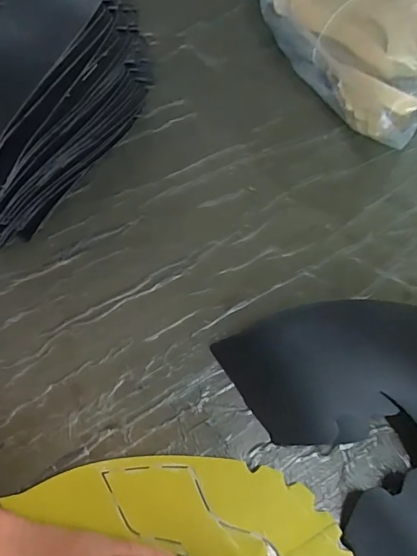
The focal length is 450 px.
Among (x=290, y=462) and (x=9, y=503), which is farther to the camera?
(x=290, y=462)

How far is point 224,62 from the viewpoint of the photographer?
1.859 feet

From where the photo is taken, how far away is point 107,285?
41.1 centimetres

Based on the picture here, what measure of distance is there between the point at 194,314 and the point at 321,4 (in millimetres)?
354

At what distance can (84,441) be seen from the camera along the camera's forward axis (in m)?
0.341

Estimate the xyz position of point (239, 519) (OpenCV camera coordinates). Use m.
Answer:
(0.022, 0.184, 0.327)

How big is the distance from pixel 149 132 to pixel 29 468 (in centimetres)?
36.0

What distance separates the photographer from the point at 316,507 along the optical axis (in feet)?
1.117

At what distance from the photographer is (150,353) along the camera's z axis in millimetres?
385

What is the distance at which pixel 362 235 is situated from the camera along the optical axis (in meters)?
0.468

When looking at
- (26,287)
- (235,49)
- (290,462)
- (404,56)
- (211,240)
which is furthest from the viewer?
(235,49)

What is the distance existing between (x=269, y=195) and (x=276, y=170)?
0.035m

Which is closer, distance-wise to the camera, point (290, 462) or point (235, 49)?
point (290, 462)

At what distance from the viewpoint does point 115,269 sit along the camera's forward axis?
1.378 feet

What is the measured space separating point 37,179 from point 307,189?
27.0cm

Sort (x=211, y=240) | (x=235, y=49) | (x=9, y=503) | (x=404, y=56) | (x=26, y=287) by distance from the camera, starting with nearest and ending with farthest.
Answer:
(x=9, y=503) < (x=26, y=287) < (x=211, y=240) < (x=404, y=56) < (x=235, y=49)

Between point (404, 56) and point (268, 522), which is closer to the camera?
point (268, 522)

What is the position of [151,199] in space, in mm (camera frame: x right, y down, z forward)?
(-60, -76, 460)

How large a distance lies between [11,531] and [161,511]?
109mm

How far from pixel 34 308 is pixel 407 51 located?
0.438 m

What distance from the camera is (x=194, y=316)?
40.6 cm

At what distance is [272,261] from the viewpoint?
0.444m

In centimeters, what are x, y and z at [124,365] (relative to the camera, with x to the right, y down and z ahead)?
(-7.4, 7.7, 37.7)
